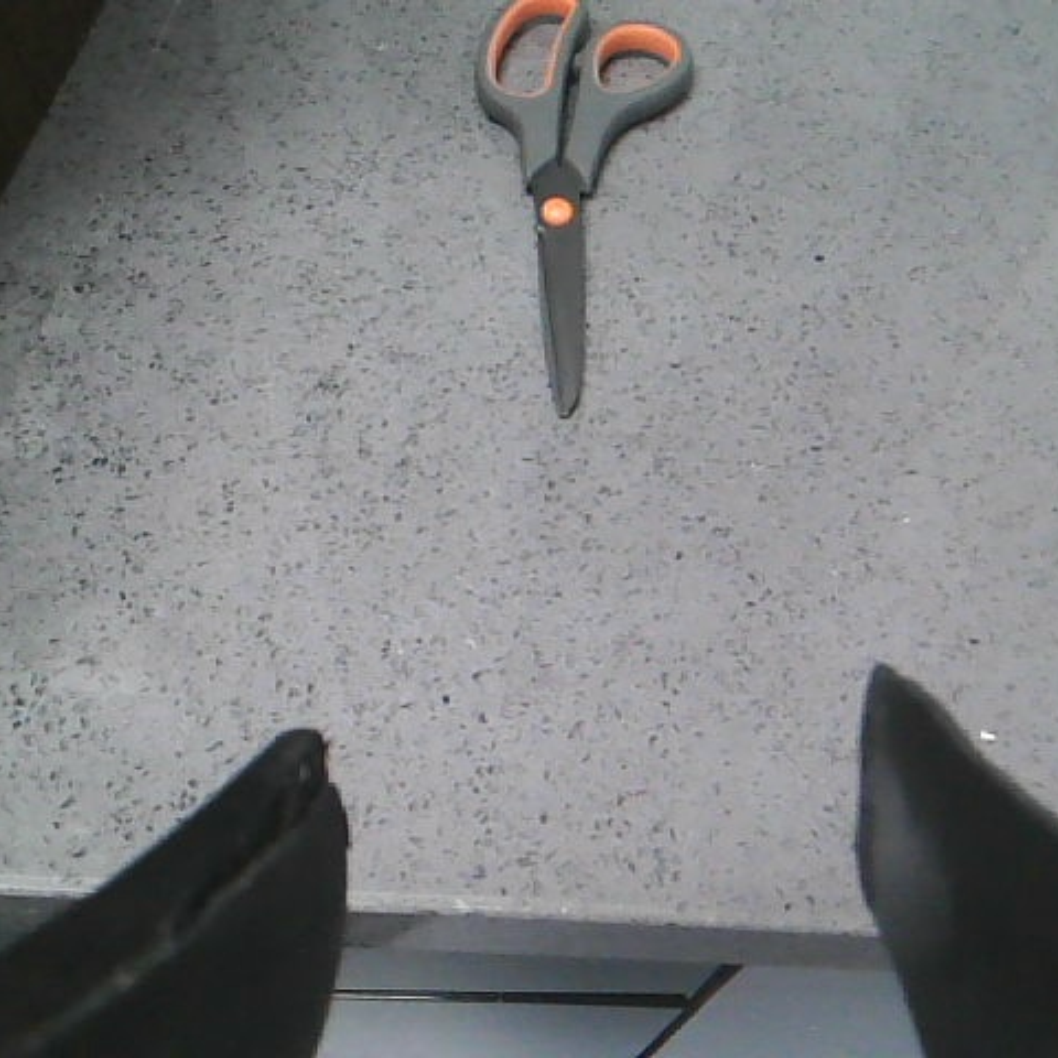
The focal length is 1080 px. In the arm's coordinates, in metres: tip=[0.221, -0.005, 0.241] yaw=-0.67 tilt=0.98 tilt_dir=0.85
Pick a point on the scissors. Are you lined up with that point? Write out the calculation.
Scissors: at (565, 122)
Spot straight below the gripper: (567, 1036)
Offset right in the picture ~ -0.003 m
Offset up in the picture ~ 0.291 m
Picture right, in the arm's axes = (cos(yaw), sin(yaw)) = (cos(-0.67), sin(-0.67)) = (0.784, -0.621)
Picture up, in the arm's axes = (-sin(yaw), cos(yaw)) = (0.621, 0.784)
Move = offset right * picture right + offset up * picture up = -0.003 * (0.784, -0.621) + 0.291 * (0.621, 0.784) = (0.178, 0.230) m
Goal = tip + move = (0.221, -0.005) + (0.178, 0.230) = (0.399, 0.225) m
Length of the move = sqrt(0.178**2 + 0.230**2) = 0.291 m
Lined up (within 0.02 m)? 0.291 >= 0.02, so no
